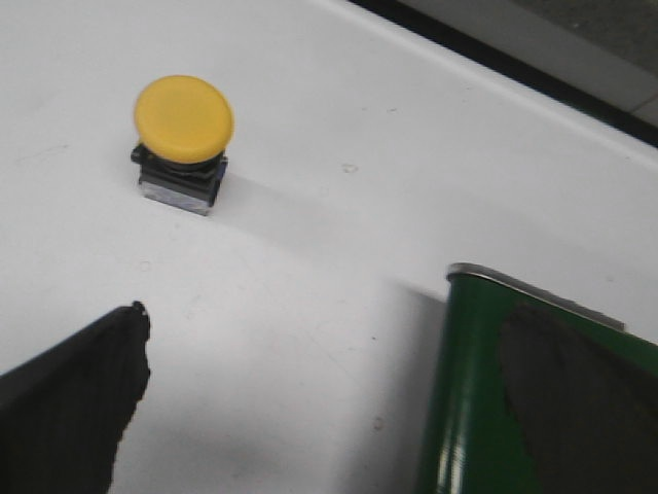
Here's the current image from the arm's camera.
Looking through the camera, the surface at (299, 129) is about 0.297 m away.
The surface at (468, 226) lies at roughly 0.308 m from the camera.
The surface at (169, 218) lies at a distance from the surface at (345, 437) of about 0.142 m.
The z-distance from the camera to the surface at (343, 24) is 0.329 m.
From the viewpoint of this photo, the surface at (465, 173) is 0.319 m away.
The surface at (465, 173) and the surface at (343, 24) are 0.124 m apart.
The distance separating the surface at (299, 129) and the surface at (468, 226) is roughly 0.118 m.
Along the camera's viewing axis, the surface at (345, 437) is 0.251 m out.
